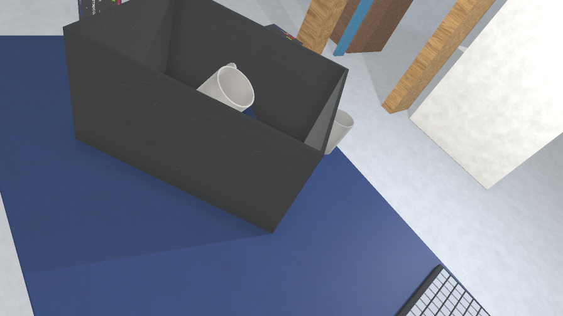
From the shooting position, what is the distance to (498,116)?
2056mm

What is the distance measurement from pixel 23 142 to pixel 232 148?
0.366 m

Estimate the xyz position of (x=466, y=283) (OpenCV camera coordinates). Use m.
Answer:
(0.898, 0.608, 1.570)

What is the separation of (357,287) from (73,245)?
1.541 ft

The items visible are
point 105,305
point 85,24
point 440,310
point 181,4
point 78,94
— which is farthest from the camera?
point 181,4

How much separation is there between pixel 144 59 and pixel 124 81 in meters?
0.233

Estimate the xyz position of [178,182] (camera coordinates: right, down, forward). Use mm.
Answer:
(-187, 44, 585)

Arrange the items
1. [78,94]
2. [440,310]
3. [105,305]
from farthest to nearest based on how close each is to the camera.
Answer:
[440,310] → [78,94] → [105,305]

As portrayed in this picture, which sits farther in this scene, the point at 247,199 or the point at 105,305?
the point at 247,199

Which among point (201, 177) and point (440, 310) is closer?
point (201, 177)

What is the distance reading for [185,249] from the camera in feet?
1.716

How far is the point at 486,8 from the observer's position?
6.628 ft

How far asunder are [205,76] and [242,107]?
0.254 metres

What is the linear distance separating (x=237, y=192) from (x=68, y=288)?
26.9cm

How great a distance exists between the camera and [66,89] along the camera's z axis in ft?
2.160

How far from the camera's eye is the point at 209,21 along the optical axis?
0.691 metres

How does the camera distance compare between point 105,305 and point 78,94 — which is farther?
point 78,94

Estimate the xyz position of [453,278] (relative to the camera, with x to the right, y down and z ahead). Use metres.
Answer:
(0.353, 0.249, 0.664)

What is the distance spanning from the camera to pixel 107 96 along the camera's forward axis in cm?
50.1

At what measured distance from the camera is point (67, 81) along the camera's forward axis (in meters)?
0.676

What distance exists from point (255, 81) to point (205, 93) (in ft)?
0.647

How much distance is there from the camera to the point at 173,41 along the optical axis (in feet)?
2.447

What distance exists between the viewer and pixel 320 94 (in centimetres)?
72.6
